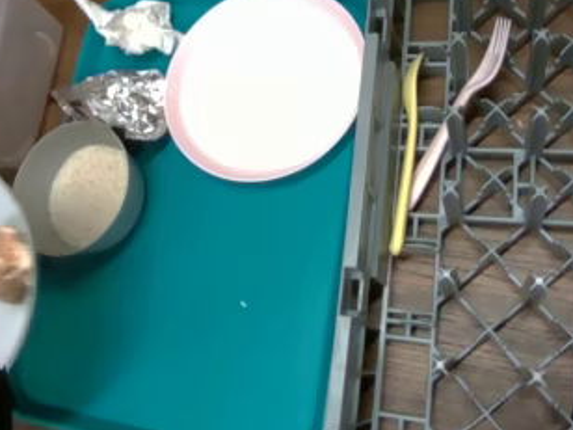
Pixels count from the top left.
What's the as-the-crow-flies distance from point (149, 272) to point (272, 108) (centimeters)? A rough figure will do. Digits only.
18
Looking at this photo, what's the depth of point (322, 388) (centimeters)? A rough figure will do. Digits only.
46
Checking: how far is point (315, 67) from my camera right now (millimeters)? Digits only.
518
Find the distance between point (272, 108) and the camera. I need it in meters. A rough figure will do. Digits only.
0.52
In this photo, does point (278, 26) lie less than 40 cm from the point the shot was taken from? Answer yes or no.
no
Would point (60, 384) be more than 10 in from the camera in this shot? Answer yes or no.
yes
